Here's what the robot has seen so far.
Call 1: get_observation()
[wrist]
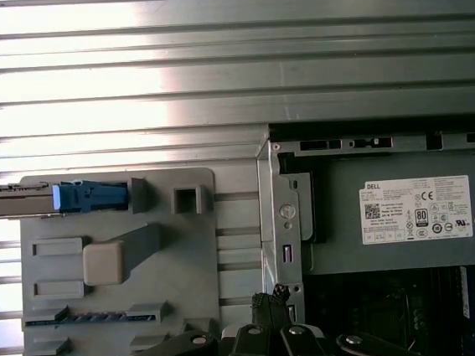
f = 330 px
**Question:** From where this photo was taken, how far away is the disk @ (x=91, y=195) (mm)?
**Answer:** I'd say 258 mm.

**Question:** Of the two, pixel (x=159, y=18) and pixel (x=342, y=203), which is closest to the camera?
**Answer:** Pretty sure it's pixel (x=342, y=203).

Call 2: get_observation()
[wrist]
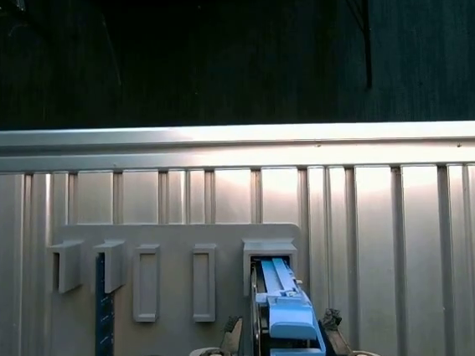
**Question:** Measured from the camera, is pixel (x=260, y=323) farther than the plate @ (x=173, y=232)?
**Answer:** No

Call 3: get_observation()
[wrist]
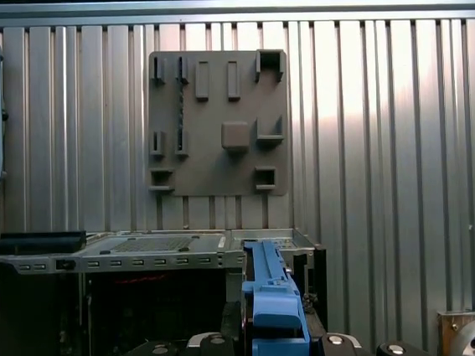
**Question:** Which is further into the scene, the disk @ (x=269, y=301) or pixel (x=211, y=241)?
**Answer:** Pixel (x=211, y=241) lies farther out.

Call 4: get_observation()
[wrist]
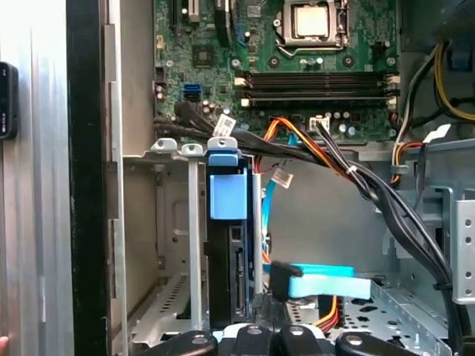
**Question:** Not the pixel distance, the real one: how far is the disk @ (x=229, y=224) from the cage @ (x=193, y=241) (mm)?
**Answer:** 24 mm or so.

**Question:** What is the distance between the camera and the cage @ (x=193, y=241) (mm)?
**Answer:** That's 198 mm.

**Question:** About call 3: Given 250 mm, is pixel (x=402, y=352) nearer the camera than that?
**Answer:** Yes

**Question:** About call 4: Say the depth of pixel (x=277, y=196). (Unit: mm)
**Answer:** Approximately 350 mm.

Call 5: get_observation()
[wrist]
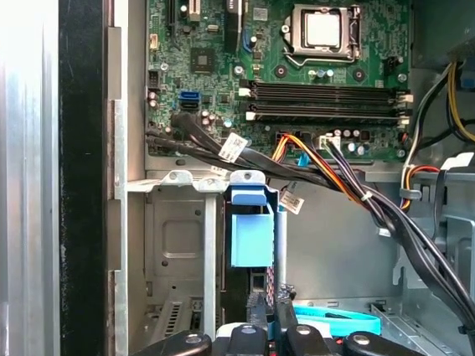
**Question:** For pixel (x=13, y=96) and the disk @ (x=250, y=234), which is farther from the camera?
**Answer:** The farther one is pixel (x=13, y=96).

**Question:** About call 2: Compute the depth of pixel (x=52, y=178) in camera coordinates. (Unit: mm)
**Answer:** Estimated at 290 mm.

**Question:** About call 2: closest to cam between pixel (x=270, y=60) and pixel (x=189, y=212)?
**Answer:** Pixel (x=189, y=212), I think.

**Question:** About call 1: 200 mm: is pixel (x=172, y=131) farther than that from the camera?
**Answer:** Yes

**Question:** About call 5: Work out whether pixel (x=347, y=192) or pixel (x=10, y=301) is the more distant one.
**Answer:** Pixel (x=10, y=301), by depth.

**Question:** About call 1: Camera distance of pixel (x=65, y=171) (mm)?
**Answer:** The camera is 385 mm from pixel (x=65, y=171).

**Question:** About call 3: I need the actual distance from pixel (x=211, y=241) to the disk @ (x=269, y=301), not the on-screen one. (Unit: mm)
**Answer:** It's about 269 mm.

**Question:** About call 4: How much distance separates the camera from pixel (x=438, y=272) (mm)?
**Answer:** It's roughly 218 mm from the lens.

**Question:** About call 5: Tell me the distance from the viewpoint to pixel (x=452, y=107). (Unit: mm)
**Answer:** Estimated at 291 mm.

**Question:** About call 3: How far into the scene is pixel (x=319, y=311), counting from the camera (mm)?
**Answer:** Depth: 326 mm.

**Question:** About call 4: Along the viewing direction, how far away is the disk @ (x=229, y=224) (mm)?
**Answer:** About 198 mm.

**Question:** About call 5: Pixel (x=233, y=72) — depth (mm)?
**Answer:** Close to 302 mm.

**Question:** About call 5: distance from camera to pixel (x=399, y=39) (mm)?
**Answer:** 313 mm.

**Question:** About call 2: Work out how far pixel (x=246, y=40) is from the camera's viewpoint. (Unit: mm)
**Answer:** Around 1092 mm.

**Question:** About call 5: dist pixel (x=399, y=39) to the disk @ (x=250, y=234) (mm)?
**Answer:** About 267 mm apart.

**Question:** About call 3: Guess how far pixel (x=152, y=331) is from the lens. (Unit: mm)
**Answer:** About 480 mm from the camera.

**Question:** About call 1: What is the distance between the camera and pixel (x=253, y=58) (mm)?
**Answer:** Roughly 385 mm.

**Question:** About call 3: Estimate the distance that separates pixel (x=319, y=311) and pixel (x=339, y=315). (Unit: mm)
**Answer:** I get 195 mm.

